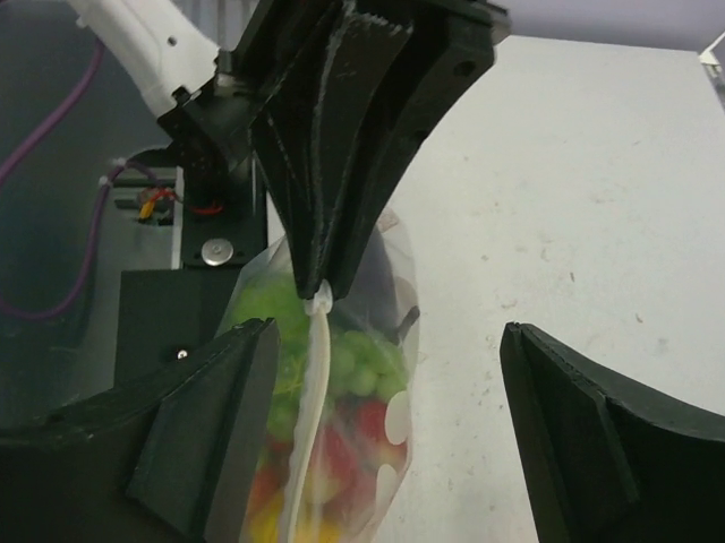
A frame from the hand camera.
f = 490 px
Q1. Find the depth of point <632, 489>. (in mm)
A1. Around 67 millimetres.

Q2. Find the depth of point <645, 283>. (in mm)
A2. Around 576 millimetres.

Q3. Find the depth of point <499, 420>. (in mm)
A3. Around 483 millimetres.

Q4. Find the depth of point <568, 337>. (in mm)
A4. Around 531 millimetres.

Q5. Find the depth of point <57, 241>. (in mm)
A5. Around 490 millimetres.

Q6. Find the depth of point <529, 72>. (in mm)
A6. Around 690 millimetres.

